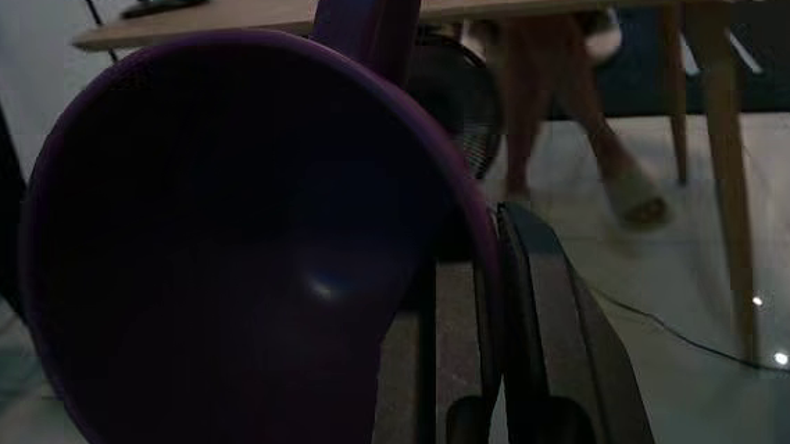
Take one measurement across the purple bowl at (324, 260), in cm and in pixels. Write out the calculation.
Actual span ≈ 7.6 cm
Endpoints: (20, 260), (496, 260)
Span in the image = 496 - 20 = 476 px
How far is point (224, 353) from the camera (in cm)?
12.4
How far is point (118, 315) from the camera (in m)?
0.106
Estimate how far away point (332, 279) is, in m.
0.139
